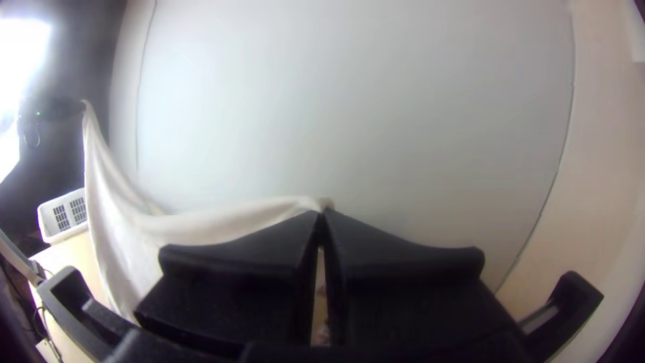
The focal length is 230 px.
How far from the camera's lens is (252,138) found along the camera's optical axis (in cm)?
73.3

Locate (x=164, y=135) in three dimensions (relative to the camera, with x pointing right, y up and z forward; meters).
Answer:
(-0.733, 0.087, 0.887)

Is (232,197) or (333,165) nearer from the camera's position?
(333,165)

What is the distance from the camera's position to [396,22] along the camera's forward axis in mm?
536

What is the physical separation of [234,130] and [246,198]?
246 mm

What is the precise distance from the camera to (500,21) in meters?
0.430

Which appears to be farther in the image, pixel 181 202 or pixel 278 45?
pixel 181 202

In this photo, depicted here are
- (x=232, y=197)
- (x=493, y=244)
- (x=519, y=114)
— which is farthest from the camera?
(x=232, y=197)

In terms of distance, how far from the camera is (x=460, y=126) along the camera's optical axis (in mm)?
538

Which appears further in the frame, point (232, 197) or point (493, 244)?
point (232, 197)

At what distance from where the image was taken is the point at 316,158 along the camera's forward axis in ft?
2.226

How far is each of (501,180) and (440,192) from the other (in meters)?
0.203

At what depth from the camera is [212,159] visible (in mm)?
807

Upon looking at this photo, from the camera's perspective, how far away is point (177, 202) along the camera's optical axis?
0.931m

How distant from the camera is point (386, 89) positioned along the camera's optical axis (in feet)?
1.914

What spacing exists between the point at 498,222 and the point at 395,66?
1.877 feet

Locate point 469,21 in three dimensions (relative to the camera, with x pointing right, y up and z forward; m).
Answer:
(0.409, 0.370, 0.466)

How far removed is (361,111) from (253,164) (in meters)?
0.390

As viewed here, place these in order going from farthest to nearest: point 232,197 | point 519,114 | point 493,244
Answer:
point 232,197 > point 493,244 > point 519,114

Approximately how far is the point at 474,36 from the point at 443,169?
1.279 feet

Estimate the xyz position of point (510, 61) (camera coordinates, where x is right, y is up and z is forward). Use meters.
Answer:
(0.526, 0.260, 0.448)

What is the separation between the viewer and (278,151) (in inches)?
28.04

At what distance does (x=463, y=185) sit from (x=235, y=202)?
0.767 metres
